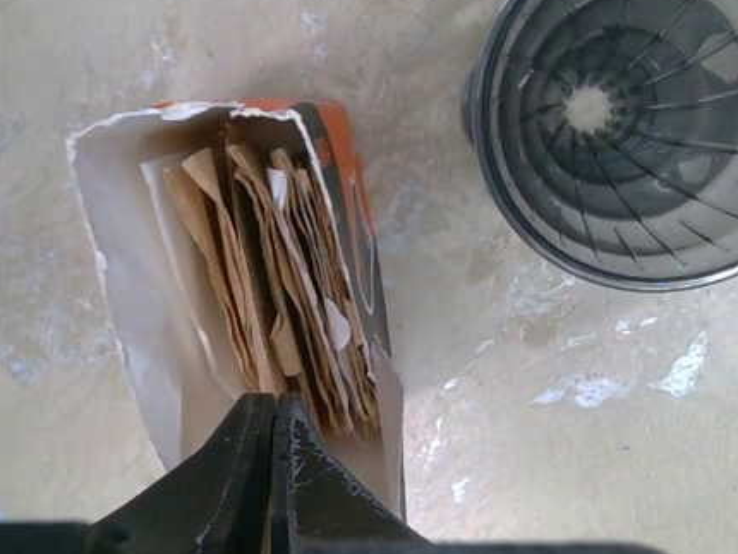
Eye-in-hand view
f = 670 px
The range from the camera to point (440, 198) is 28.0 centimeters.
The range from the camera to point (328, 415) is 20.1 centimeters.
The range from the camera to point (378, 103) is 27.3 centimeters.
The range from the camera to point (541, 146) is 23.6 centimeters.
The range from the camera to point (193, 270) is 17.9 centimeters.
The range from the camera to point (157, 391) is 17.1 centimeters.
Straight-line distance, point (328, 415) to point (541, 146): 11.7 centimeters.
